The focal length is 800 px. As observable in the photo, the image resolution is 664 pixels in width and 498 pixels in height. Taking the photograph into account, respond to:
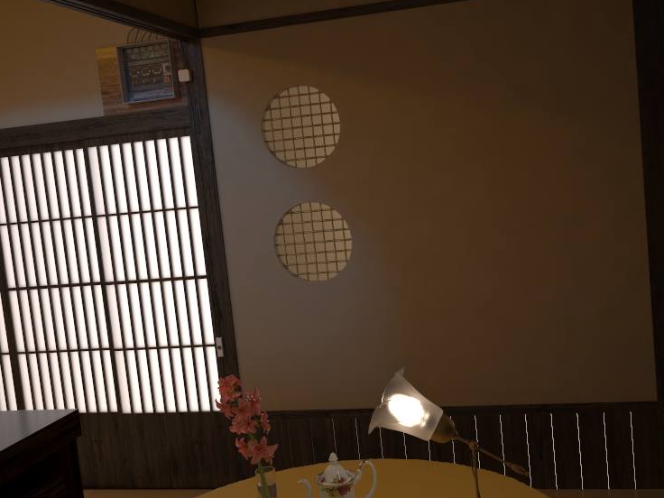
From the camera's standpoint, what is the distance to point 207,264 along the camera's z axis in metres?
4.36

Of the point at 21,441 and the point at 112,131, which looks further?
the point at 112,131

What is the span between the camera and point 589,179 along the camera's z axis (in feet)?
12.3

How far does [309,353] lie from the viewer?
425cm

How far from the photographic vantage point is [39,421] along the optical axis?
267cm

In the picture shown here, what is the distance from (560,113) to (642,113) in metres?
0.37

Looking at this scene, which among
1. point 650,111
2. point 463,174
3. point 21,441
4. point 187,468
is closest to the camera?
point 21,441

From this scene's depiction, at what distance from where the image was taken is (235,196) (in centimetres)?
425

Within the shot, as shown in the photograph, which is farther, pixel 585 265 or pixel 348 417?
pixel 348 417

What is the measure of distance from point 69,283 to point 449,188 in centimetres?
225

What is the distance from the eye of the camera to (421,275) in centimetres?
403

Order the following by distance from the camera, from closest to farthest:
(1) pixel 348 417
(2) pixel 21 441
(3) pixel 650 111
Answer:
(2) pixel 21 441, (3) pixel 650 111, (1) pixel 348 417

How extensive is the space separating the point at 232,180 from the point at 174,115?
1.53 ft

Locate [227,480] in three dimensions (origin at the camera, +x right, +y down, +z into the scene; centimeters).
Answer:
(-58, 129, 449)

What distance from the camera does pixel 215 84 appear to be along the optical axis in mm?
4206

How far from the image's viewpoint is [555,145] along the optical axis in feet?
12.4

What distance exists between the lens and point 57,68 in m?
4.44

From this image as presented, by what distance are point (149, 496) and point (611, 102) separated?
3.21m

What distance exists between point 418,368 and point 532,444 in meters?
0.68

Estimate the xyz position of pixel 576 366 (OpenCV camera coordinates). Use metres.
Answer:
(1.20, 0.58, 3.88)

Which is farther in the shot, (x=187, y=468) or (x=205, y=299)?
(x=205, y=299)

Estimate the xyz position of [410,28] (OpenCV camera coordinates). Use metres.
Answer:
(0.38, -1.08, 3.90)

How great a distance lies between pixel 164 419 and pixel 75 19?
225 cm
